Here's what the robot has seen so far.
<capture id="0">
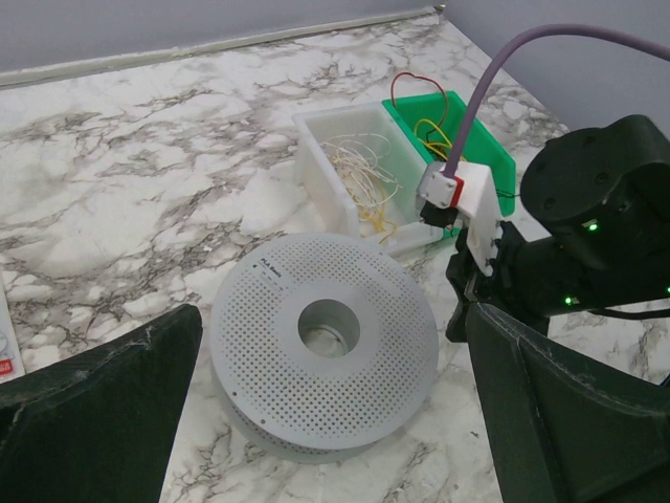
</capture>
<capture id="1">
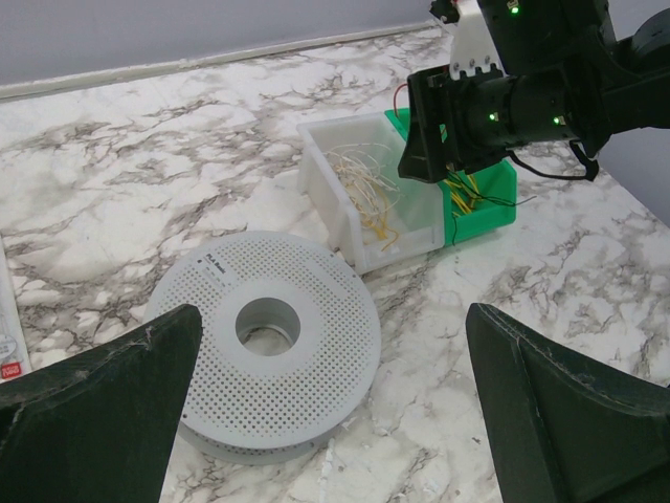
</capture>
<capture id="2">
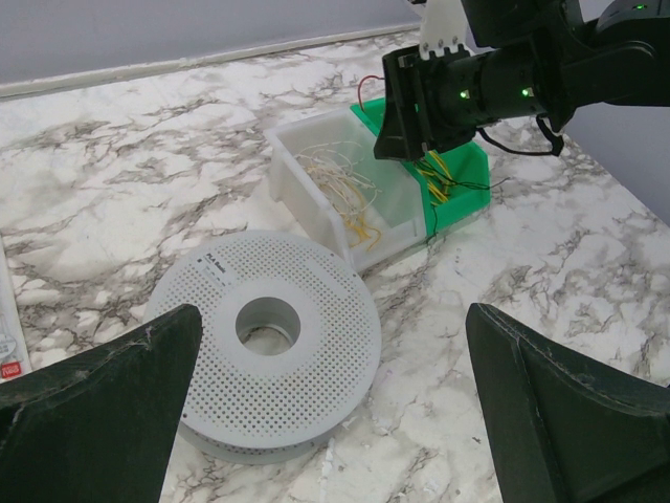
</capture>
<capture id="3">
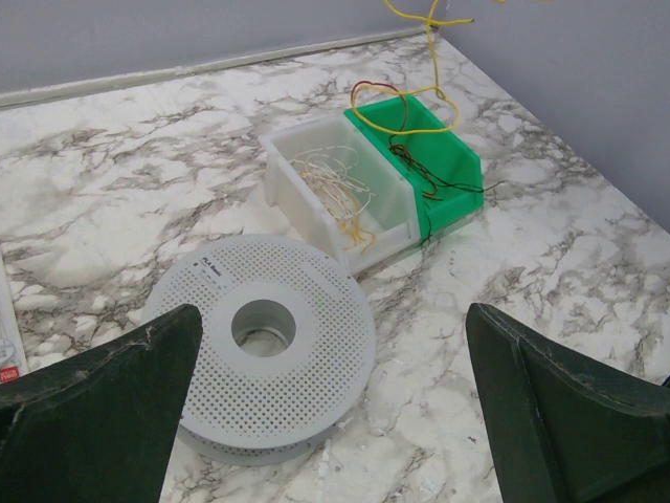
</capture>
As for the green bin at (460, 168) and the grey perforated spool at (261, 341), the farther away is the green bin.
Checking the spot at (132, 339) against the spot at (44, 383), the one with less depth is the spot at (44, 383).
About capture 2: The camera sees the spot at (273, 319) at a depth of 43.0 cm.
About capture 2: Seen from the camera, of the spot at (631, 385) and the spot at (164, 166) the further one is the spot at (164, 166).
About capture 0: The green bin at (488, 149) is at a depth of 57.0 cm.
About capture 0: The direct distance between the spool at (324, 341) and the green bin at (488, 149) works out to 32.6 cm.
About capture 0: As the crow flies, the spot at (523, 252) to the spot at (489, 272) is 3.1 cm.
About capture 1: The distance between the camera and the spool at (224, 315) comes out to 38.5 cm.
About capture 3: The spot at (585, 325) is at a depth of 54.8 cm.
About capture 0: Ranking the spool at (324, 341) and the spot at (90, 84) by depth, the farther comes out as the spot at (90, 84).
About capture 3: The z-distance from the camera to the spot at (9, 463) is 6.7 cm.
